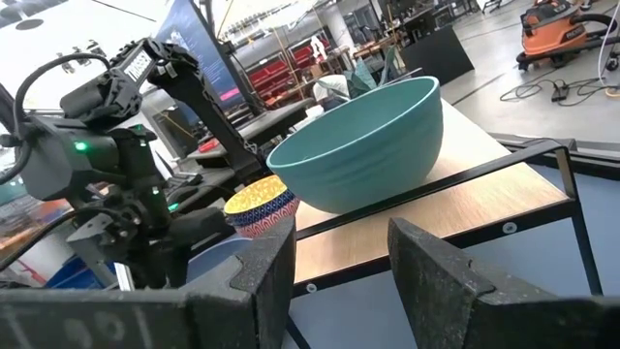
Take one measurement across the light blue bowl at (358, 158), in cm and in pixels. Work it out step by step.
Actual span ≈ 12.7 cm
Edges: (282, 181), (442, 121)
Apparent span = sqrt((442 - 282)^2 + (181 - 121)^2) = 171 px
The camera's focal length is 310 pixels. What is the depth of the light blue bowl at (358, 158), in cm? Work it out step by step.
Depth = focal length * actual span / apparent span = 310 * 12.7 / 171 = 23.0 cm
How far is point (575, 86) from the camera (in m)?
2.92
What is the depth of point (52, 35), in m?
3.14
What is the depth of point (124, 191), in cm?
34.6
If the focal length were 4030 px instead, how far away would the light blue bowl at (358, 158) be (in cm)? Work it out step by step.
Depth = focal length * actual span / apparent span = 4030 * 12.7 / 171 = 299.3 cm
